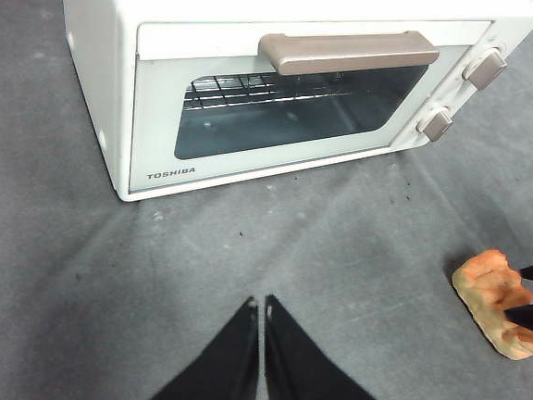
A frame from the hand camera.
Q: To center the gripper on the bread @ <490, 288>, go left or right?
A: right
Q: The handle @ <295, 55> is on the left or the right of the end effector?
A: right
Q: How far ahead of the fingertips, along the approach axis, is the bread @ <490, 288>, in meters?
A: about 0.240 m
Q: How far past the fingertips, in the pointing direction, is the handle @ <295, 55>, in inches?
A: about 6.0 in
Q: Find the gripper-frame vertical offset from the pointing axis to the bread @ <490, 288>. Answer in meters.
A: down 0.144 m
